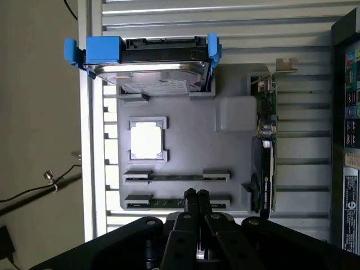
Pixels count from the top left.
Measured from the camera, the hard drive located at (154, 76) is 18.8 centimetres away.
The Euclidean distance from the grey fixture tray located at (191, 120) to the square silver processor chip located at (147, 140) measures 6.7 centimetres.
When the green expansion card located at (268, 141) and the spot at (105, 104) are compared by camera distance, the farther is the spot at (105, 104).
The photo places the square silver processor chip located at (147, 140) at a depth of 30.5 centimetres.
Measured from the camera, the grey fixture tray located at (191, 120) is 31.1 centimetres away.
